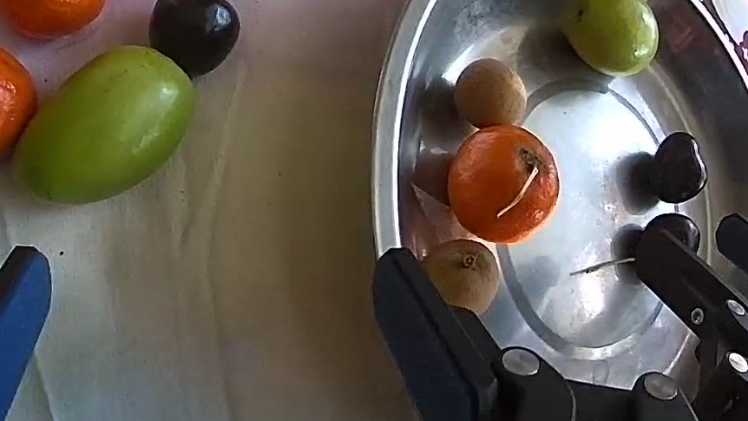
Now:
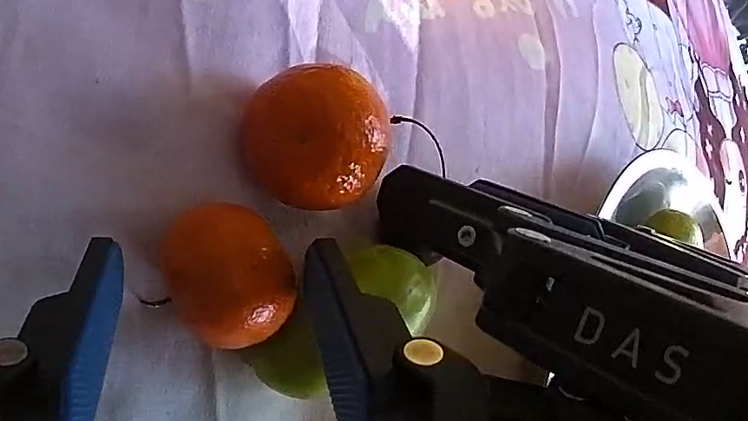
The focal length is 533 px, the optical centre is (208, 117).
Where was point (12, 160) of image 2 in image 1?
out of view
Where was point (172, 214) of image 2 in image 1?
out of view
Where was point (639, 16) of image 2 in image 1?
out of view
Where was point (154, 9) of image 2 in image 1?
out of view
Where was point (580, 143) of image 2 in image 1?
out of view
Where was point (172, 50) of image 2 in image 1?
out of view
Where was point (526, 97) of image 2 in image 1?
out of view
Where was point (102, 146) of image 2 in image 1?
out of view
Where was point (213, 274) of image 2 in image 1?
out of view
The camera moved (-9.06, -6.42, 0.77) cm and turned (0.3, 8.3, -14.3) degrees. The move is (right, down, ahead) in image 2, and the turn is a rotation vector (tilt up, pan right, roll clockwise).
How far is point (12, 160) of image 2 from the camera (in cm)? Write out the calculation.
In image 1: out of view, so can't triangulate
Depth ~ 13.3 cm
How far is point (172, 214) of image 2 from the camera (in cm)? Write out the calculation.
In image 1: out of view, so can't triangulate
Depth ~ 14.1 cm
